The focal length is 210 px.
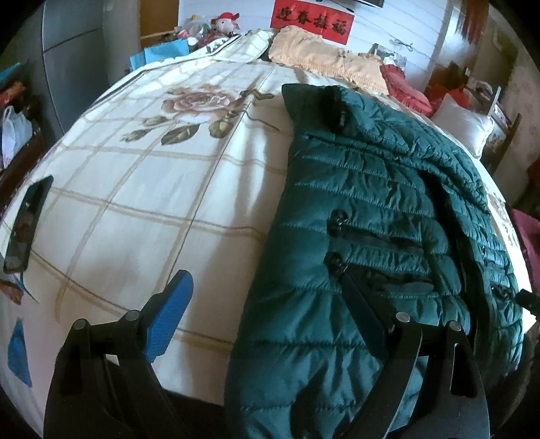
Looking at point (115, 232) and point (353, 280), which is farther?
point (115, 232)

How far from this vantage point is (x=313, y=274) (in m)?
0.141

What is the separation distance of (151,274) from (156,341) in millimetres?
101

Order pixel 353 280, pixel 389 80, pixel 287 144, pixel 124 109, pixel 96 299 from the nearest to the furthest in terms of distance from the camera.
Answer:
pixel 353 280 → pixel 96 299 → pixel 287 144 → pixel 124 109 → pixel 389 80

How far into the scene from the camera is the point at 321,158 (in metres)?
0.225

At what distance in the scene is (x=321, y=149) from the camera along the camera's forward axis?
23.3 cm

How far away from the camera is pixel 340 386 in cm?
9.2

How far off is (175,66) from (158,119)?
34.0cm

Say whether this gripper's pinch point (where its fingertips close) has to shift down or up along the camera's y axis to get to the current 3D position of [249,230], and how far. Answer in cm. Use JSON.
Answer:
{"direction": "up", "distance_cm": 2.6}

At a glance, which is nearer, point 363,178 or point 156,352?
point 156,352

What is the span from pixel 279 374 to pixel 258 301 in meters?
0.050

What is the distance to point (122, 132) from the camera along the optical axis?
26.6 cm

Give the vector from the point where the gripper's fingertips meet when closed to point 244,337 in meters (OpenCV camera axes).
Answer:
(-0.014, 0.037, -0.017)

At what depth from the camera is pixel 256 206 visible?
20.2 cm

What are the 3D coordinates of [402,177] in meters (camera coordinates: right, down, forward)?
(0.179, -0.058, 0.230)

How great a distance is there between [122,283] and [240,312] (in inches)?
4.09

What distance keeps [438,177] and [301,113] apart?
0.798 ft

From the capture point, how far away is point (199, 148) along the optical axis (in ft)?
0.826

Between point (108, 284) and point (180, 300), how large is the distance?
0.104 metres

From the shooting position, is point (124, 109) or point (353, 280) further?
point (124, 109)

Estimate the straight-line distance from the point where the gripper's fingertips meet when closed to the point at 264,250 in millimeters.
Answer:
29

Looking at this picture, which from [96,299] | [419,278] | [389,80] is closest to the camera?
[96,299]

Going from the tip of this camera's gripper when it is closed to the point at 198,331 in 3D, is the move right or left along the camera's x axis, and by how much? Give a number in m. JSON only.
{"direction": "left", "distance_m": 0.050}

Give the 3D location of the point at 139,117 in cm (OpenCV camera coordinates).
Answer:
(-23.6, -19.1, 29.7)

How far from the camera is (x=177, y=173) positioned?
22.0 centimetres

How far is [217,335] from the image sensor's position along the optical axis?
5.19 inches

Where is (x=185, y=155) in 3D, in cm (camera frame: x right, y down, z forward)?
(-10.4, -8.3, 24.1)
